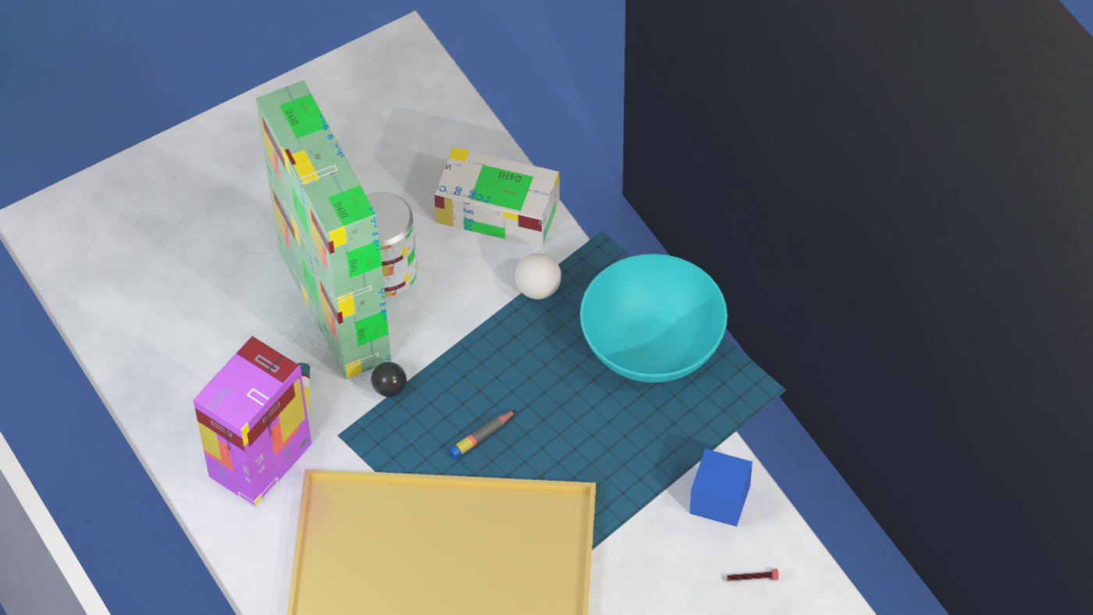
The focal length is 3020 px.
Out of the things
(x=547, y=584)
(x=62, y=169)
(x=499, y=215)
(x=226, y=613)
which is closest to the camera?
(x=547, y=584)

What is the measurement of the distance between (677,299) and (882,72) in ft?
1.134

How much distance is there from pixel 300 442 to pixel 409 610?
0.232 meters

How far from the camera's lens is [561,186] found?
4302mm

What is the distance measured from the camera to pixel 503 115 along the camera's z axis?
4.373 metres

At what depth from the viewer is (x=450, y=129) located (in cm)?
357.4

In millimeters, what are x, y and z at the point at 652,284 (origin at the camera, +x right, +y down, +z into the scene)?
(120, -26, 3418)

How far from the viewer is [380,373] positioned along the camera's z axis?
10.964 ft

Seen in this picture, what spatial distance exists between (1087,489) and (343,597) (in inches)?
33.02

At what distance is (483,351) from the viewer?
3.401m

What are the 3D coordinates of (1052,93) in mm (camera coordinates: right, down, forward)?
(504, -214, 3007)

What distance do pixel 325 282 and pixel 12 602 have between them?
0.774 metres

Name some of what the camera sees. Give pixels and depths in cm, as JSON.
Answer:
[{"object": "marker", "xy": [479, 435], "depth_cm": 332.6}, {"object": "bolt", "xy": [754, 575], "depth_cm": 322.9}]

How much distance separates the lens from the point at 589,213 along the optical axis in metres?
4.275

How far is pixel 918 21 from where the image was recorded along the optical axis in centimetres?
319.9

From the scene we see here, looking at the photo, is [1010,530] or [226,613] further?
[226,613]

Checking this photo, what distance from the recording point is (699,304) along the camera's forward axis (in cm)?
340.2
